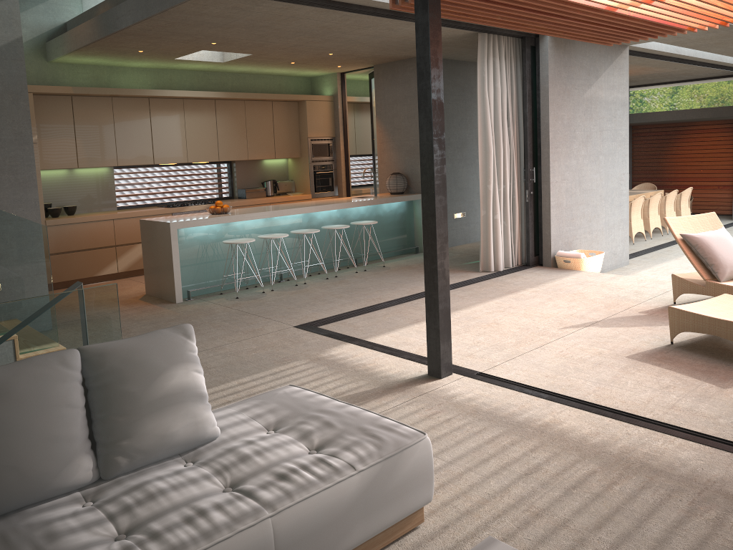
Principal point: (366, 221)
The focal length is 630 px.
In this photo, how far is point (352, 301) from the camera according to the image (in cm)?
671

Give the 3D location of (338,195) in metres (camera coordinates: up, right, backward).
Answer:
(0.46, -0.50, -11.16)

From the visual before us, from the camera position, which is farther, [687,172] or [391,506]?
[687,172]

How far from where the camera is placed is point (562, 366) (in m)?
4.50

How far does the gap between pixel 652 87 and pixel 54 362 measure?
17.6 metres

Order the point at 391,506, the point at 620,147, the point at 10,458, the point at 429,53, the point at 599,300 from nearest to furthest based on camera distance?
the point at 10,458 < the point at 391,506 < the point at 429,53 < the point at 599,300 < the point at 620,147

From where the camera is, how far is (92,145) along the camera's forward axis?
8.49 metres

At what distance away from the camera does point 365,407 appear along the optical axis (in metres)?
3.88

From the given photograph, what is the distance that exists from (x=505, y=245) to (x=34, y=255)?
214 inches

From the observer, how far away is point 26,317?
2.81m

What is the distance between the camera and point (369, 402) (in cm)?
397

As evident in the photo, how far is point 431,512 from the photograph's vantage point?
8.94 ft

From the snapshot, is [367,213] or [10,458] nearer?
[10,458]

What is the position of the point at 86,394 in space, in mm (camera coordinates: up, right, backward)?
(-671, -1088, -2463)

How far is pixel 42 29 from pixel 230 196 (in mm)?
3655

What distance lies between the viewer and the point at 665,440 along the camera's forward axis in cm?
328

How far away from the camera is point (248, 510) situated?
6.79 feet

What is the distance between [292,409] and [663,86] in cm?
1662

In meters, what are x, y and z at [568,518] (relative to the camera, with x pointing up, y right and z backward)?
(-1.24, 0.84, -2.63)

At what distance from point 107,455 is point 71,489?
0.16 meters

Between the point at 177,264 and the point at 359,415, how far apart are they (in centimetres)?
469

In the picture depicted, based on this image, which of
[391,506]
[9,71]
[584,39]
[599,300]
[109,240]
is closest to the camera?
[391,506]

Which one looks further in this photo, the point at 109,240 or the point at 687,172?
the point at 687,172
